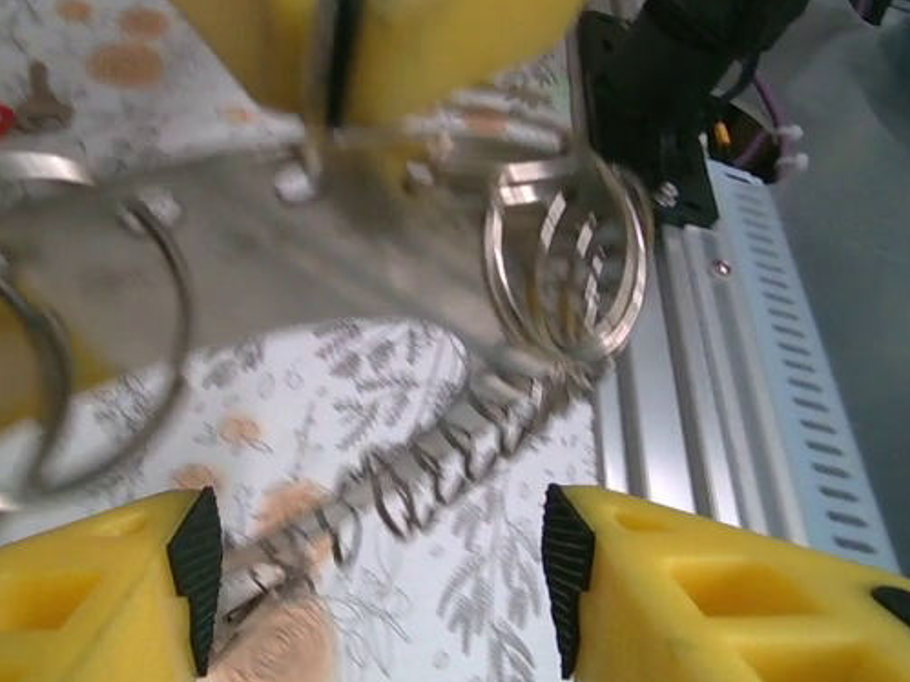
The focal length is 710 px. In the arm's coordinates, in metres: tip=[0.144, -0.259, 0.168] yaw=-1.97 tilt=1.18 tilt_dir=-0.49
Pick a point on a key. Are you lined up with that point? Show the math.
Key: at (46, 99)
Where the gripper would land, going straight down: below the image
Gap right in the image: about -0.133 m
Gap up in the image: about 0.253 m
Image right, in the arm's axes = (cos(yaw), sin(yaw)) = (cos(-1.97), sin(-1.97)) = (-0.389, -0.921)
Image up, in the arm's axes = (-sin(yaw), cos(yaw)) = (0.921, -0.389)
Move = gap right * image right + gap up * image up = -0.133 * (-0.389, -0.921) + 0.253 * (0.921, -0.389) = (0.285, 0.024) m
New position = tip + move = (0.144, -0.259) + (0.285, 0.024) = (0.429, -0.235) m
Length of the move = sqrt(0.285^2 + 0.024^2) = 0.286 m
Lined up (within 0.02 m)? 0.286 >= 0.02, so no
